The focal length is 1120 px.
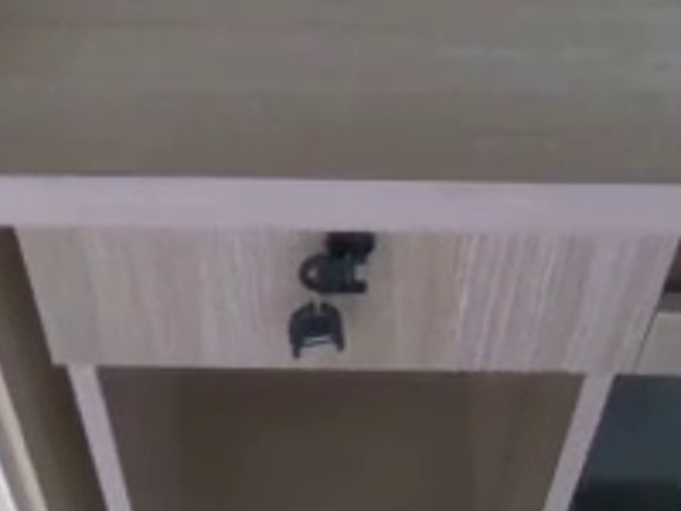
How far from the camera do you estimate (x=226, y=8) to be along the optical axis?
517 millimetres

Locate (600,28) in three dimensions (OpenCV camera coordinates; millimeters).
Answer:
(118, -103, 519)

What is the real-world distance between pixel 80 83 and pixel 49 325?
0.122 m

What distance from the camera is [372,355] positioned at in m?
0.552

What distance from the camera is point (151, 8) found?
1.690 feet

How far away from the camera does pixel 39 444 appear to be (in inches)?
25.06

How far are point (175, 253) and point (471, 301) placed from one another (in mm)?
140

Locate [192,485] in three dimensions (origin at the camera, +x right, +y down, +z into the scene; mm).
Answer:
(-136, 209, 1000)

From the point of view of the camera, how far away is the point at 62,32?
0.501 meters

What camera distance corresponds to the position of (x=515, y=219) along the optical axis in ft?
1.501

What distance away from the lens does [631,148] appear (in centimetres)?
46.7

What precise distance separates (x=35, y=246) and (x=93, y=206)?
5.8 cm

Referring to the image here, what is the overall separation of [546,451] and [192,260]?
0.311 m

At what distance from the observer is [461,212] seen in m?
0.454

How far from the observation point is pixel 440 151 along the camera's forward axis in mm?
459

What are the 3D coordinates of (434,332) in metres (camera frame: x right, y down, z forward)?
(0.044, 0.038, 0.541)

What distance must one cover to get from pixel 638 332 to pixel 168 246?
0.757 ft

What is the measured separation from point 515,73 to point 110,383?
28.6 cm
